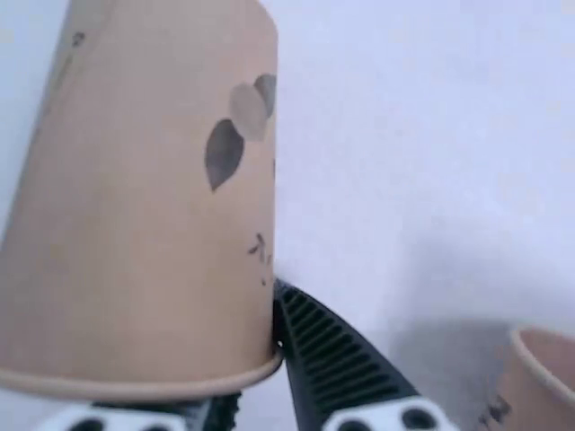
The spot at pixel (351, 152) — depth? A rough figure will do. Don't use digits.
Fifteen centimetres
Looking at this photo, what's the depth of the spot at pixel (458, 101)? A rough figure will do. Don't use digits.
Fourteen centimetres
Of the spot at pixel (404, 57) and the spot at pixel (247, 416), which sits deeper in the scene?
The spot at pixel (247, 416)
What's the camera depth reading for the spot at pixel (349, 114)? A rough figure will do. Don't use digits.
Fifteen centimetres
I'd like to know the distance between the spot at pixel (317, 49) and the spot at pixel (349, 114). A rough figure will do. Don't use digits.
Three centimetres
